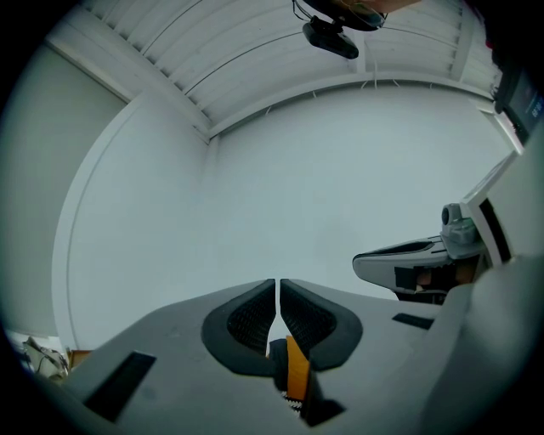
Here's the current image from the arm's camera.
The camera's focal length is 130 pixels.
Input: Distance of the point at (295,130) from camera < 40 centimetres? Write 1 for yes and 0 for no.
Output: 0
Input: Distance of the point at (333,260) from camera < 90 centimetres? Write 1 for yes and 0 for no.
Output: 1
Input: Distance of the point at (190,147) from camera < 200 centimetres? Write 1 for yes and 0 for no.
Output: 1
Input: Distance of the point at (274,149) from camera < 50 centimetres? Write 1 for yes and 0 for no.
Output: 0
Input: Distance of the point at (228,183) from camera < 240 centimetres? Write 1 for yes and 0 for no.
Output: 1
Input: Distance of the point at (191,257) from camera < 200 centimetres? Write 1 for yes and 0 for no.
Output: 1
